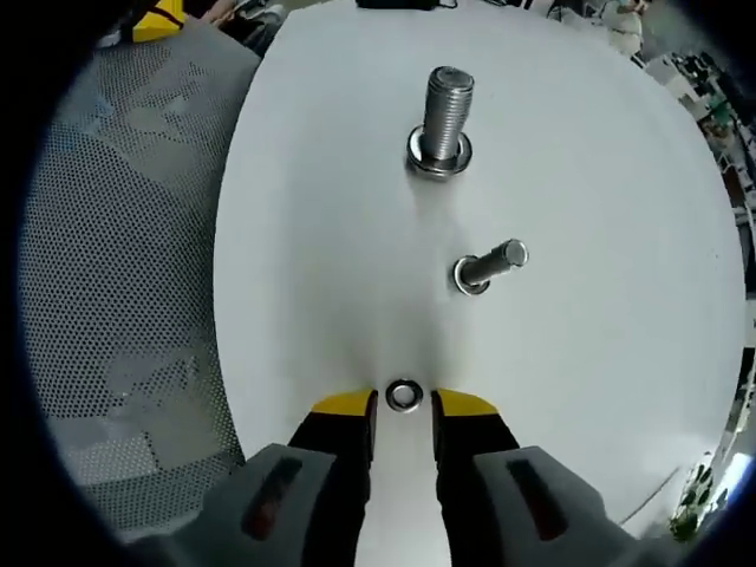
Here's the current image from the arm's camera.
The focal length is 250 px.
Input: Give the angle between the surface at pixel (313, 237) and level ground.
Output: 0°.
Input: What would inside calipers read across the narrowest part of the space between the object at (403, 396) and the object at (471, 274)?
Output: 0.052 meters.
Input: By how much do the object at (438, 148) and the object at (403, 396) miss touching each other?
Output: 0.107 meters.
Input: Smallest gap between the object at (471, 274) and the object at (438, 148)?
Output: 0.043 meters.
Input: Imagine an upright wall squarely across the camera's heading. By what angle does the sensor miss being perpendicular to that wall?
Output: 7°.
